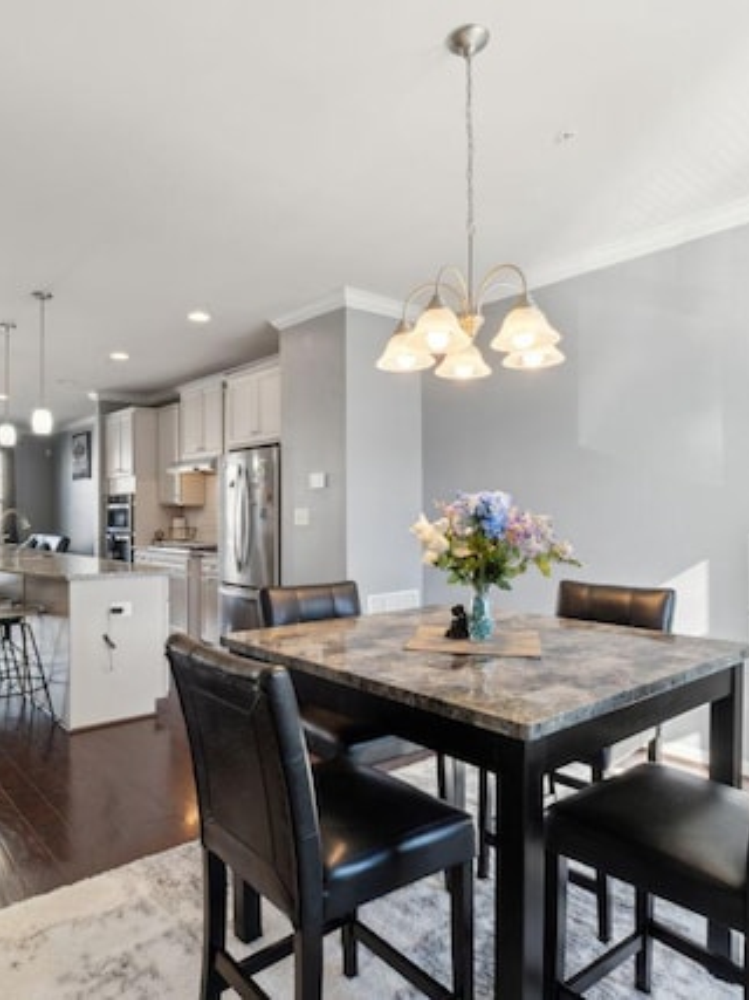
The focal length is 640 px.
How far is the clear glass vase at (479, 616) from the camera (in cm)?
195.5
